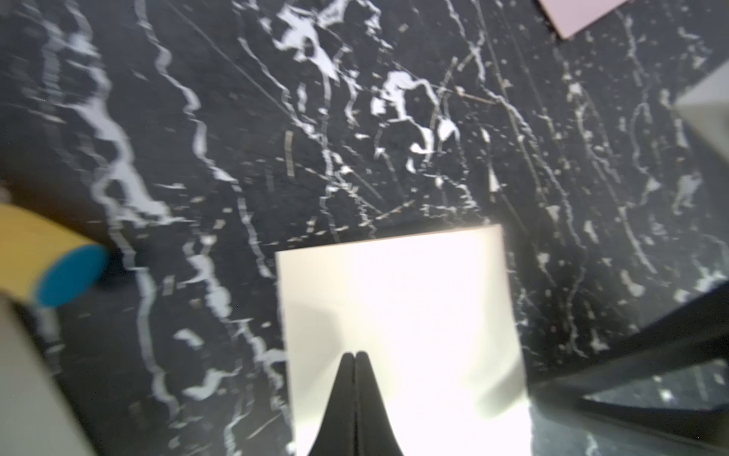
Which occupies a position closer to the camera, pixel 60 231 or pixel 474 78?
pixel 60 231

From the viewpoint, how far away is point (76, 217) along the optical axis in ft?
0.36

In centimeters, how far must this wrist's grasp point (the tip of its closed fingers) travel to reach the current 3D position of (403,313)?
3.2

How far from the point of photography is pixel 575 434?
11.8 cm

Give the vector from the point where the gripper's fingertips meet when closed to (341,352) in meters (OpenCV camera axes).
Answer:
(-0.007, 0.004, 0.018)

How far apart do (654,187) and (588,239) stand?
4.2 centimetres

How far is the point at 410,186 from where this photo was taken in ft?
0.39

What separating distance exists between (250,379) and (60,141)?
129 mm

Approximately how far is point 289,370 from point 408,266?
6.8 cm

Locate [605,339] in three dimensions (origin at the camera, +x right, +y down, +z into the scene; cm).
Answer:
(11.7, 5.2, 12.0)

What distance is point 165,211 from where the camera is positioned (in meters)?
0.11

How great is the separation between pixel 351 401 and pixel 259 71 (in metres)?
0.13

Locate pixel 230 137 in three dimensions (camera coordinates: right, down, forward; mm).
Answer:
(-57, -36, 115)

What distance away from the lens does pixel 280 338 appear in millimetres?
113

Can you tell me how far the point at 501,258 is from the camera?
0.391 ft

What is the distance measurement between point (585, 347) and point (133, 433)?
0.20m

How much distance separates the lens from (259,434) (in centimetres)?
11.1

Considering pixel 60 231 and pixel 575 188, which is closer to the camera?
pixel 60 231

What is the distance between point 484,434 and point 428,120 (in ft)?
0.45

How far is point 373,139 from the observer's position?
119 millimetres

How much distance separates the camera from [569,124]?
0.406 feet

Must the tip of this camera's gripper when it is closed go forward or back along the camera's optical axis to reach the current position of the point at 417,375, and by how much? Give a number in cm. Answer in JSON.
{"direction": "forward", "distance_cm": 2.0}

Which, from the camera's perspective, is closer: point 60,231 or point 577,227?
point 60,231

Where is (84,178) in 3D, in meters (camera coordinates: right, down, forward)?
(-0.120, -0.018, 0.112)

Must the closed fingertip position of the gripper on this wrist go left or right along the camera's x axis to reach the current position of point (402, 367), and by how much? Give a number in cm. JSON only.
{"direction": "right", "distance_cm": 2.0}
